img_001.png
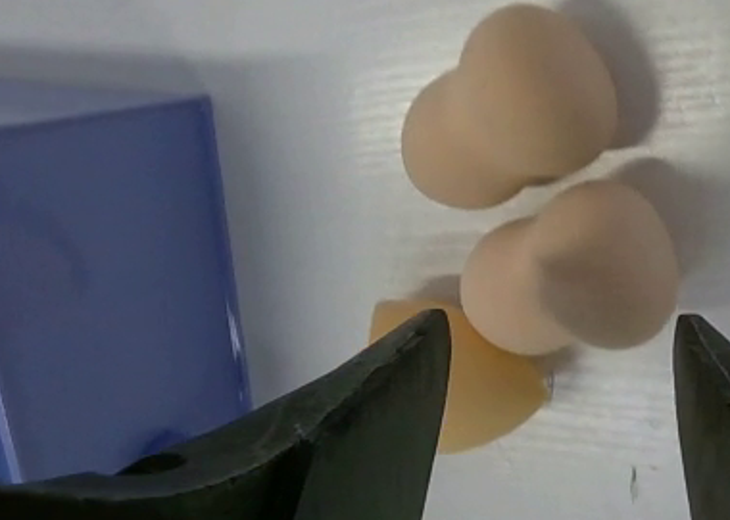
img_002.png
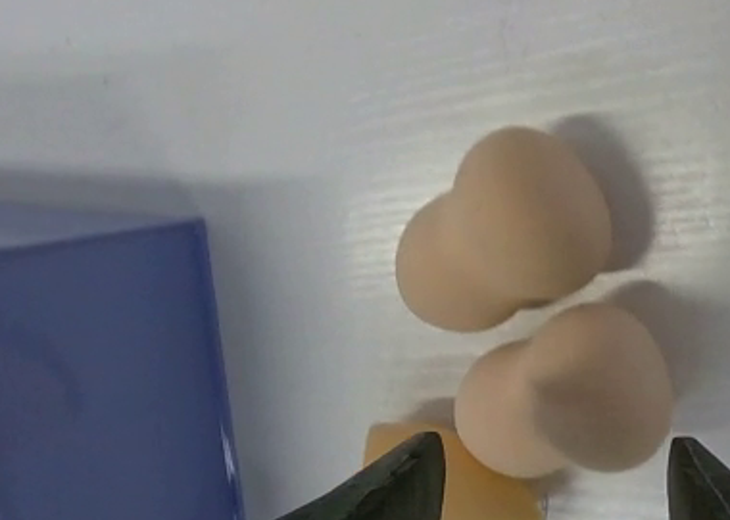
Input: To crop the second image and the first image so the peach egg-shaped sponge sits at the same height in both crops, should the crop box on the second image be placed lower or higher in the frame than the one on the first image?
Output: lower
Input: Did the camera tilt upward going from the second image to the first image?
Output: no
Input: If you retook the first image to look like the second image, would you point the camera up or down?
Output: up
